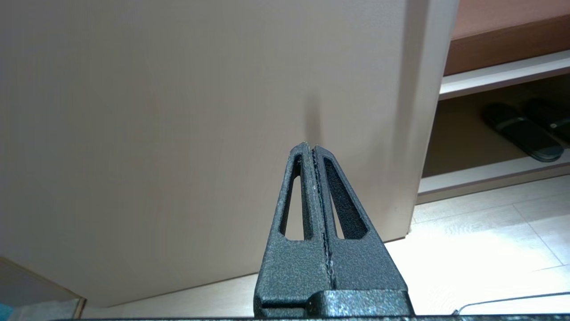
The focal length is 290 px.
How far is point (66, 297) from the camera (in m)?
0.783
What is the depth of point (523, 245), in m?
0.759
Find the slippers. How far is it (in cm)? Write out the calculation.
Pixel: (519, 131)
Opposite edges: (485, 105), (558, 159)
Size in pixels = sqrt((558 - 485)^2 + (159 - 105)^2) = 91 px
True size: about 26.6 cm
Depth = focal length * true size / size in pixels = 290 * 26.6 / 91 = 84.8 cm
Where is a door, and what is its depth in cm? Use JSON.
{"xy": [178, 111], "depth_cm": 44.2}
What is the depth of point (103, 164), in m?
0.488
